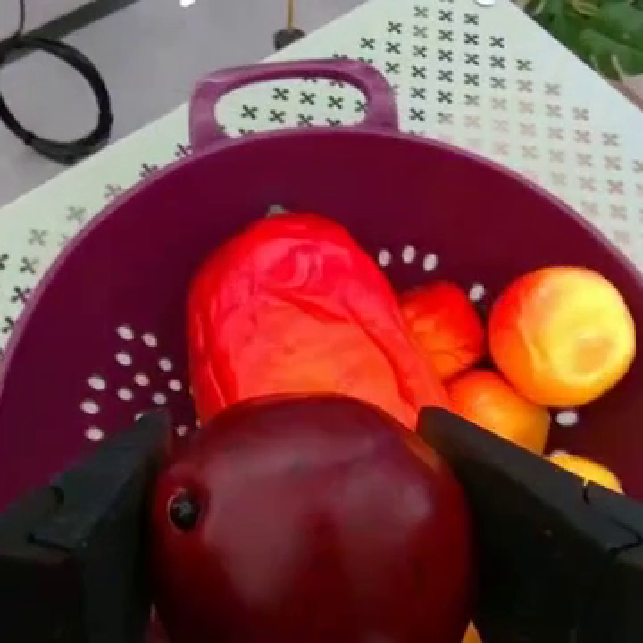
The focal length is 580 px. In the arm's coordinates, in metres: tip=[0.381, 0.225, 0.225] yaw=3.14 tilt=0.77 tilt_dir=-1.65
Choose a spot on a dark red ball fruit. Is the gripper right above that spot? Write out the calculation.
Dark red ball fruit: at (313, 518)
Where the gripper would land: (293, 427)
Offset right in the image: about -0.004 m
Offset up in the image: about -0.020 m
Image right, in the arm's axes = (cos(yaw), sin(yaw)) = (cos(3.14), sin(3.14)) = (-1.000, 0.002)
Image up, in the arm's axes = (-sin(yaw), cos(yaw)) = (-0.002, -1.000)
Move = offset right * image right + offset up * image up = -0.004 * (-1.000, 0.002) + (-0.020) * (-0.002, -1.000) = (0.004, 0.020) m
Target = tip + move = (0.381, 0.225) + (0.004, 0.020) = (0.385, 0.245) m
Distance to move = sqrt(0.004^2 + 0.020^2) = 0.02040 m
Lined up (within 0.02 m)? 0.02040 >= 0.02, so no
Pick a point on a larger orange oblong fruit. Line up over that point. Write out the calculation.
Larger orange oblong fruit: at (559, 329)
Where the gripper would land: (293, 427)
Offset right in the image: about 0.060 m
Offset up in the image: about 0.023 m
Image right, in the arm's axes = (cos(yaw), sin(yaw)) = (cos(3.14), sin(3.14)) = (-1.000, 0.002)
Image up, in the arm's axes = (-sin(yaw), cos(yaw)) = (-0.002, -1.000)
Move = offset right * image right + offset up * image up = 0.060 * (-1.000, 0.002) + 0.023 * (-0.002, -1.000) = (-0.060, -0.023) m
Target = tip + move = (0.381, 0.225) + (-0.060, -0.023) = (0.321, 0.202) m
Distance to move = sqrt((-0.060)^2 + (-0.023)^2) = 0.064 m
Lined up before the move (within 0.02 m)? 0.064 >= 0.02, so no
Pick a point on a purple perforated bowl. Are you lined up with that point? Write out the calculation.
Purple perforated bowl: at (436, 208)
Where the gripper would land: (293, 427)
Offset right in the image: about 0.045 m
Offset up in the image: about 0.066 m
Image right, in the arm's axes = (cos(yaw), sin(yaw)) = (cos(3.14), sin(3.14)) = (-1.000, 0.002)
Image up, in the arm's axes = (-sin(yaw), cos(yaw)) = (-0.002, -1.000)
Move = offset right * image right + offset up * image up = 0.045 * (-1.000, 0.002) + 0.066 * (-0.002, -1.000) = (-0.045, -0.066) m
Target = tip + move = (0.381, 0.225) + (-0.045, -0.066) = (0.336, 0.159) m
Distance to move = sqrt((-0.045)^2 + (-0.066)^2) = 0.080 m
Lined up (within 0.02 m)? 0.080 >= 0.02, so no
